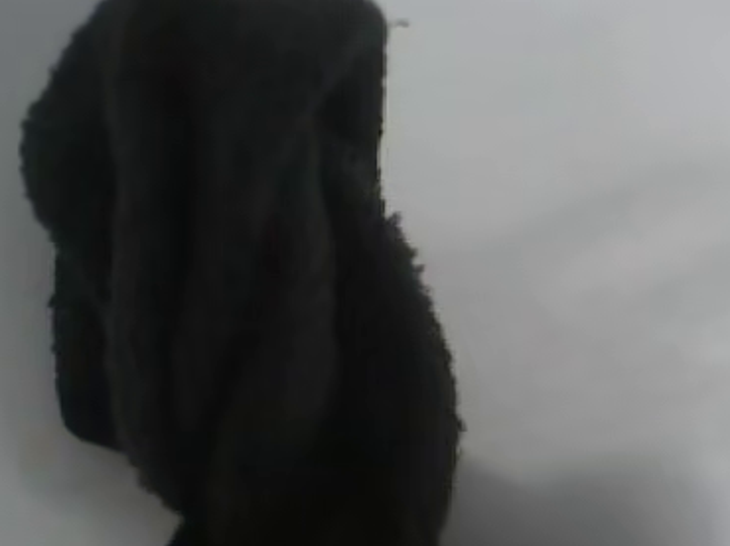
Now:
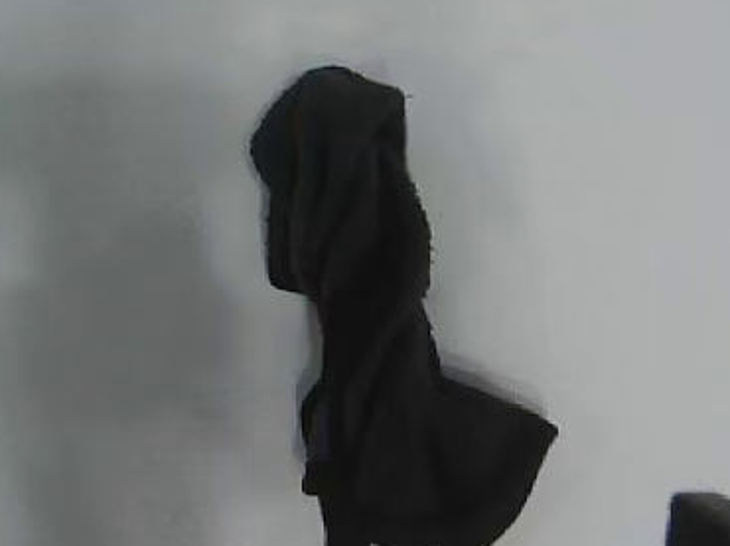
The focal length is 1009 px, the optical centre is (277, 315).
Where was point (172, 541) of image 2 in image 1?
out of view
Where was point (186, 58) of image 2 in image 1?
out of view
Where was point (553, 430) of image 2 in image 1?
out of view
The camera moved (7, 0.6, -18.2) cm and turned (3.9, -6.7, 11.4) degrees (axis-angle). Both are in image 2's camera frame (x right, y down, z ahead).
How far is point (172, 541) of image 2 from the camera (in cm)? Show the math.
In image 1: out of view, so can't triangulate
Depth by eye: about 29.4 cm
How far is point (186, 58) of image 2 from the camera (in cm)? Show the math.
In image 1: out of view, so can't triangulate
Depth by eye: about 31.0 cm
